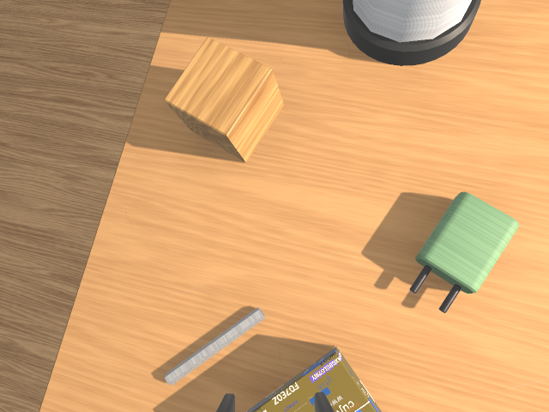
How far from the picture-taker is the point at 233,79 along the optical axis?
25.2cm

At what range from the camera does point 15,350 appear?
3.834 feet

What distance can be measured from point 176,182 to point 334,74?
5.35 inches

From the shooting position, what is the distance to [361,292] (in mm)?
260

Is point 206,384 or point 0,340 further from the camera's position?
point 0,340

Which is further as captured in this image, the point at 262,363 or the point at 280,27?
the point at 280,27

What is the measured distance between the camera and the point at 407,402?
0.243m

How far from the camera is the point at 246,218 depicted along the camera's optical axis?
28.4 cm

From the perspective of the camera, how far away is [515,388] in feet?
0.772

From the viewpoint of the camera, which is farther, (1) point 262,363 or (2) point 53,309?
(2) point 53,309

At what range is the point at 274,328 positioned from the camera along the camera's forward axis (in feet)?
0.868

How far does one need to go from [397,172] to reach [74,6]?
4.939 ft

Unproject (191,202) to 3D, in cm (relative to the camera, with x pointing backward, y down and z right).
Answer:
(-29.3, -0.2, -5.8)

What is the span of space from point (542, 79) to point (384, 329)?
0.190m

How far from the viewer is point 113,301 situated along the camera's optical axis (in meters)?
0.286

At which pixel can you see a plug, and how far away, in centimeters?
(465,245), 23.5 centimeters

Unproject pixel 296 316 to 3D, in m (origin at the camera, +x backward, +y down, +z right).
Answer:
(-0.264, 0.069, 0.014)

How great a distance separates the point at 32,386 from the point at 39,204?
51.1cm

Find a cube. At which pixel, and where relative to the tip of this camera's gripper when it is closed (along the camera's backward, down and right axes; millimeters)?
(226, 98), offset (-109, -130, -29)
